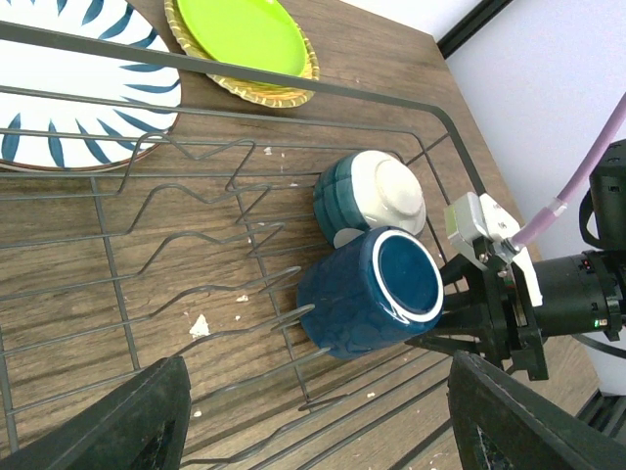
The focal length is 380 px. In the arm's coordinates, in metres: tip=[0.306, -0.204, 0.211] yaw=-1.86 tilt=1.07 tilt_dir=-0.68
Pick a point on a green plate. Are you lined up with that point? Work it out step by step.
Green plate: at (248, 33)
Spot straight below the gripper: (140, 422)
Gap right in the image ≈ 0.027 m
Gap up in the image ≈ 0.387 m
Image right, in the arm's axes = (cos(yaw), sin(yaw)) = (cos(-1.86), sin(-1.86)) = (-0.285, -0.958)
Image up, in the arm's axes = (-sin(yaw), cos(yaw)) = (0.958, -0.285)
Move = gap right * image right + gap up * image up = 0.027 * (-0.285, -0.958) + 0.387 * (0.958, -0.285) = (0.363, -0.136) m
Target = tip + move = (0.306, -0.204) + (0.363, -0.136) = (0.669, -0.340) m
Length of the move = sqrt(0.363^2 + (-0.136)^2) = 0.388 m
Lined up (within 0.02 m)? 0.388 >= 0.02, so no
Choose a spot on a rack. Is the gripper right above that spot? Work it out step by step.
Rack: at (246, 183)
Spot straight below the gripper: (140, 422)
Gap right in the image ≈ 0.052 m
Gap up in the image ≈ 0.205 m
Image right, in the arm's axes = (cos(yaw), sin(yaw)) = (cos(-1.86), sin(-1.86)) = (-0.285, -0.958)
Image up, in the arm's axes = (-sin(yaw), cos(yaw)) = (0.958, -0.285)
Move = gap right * image right + gap up * image up = 0.052 * (-0.285, -0.958) + 0.205 * (0.958, -0.285) = (0.182, -0.108) m
Target = tip + move = (0.306, -0.204) + (0.182, -0.108) = (0.488, -0.312) m
Length of the move = sqrt(0.182^2 + (-0.108)^2) = 0.212 m
Lined up (within 0.02 m)? 0.212 >= 0.02, so no
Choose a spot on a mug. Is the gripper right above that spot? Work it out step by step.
Mug: at (375, 291)
Spot straight below the gripper: (140, 422)
Gap right in the image ≈ 0.109 m
Gap up in the image ≈ 0.077 m
Image right, in the arm's axes = (cos(yaw), sin(yaw)) = (cos(-1.86), sin(-1.86)) = (-0.285, -0.958)
Image up, in the arm's axes = (-sin(yaw), cos(yaw)) = (0.958, -0.285)
Move = gap right * image right + gap up * image up = 0.109 * (-0.285, -0.958) + 0.077 * (0.958, -0.285) = (0.043, -0.126) m
Target = tip + move = (0.306, -0.204) + (0.043, -0.126) = (0.349, -0.330) m
Length of the move = sqrt(0.043^2 + (-0.126)^2) = 0.133 m
Lined up (within 0.02 m)? 0.133 >= 0.02, so no
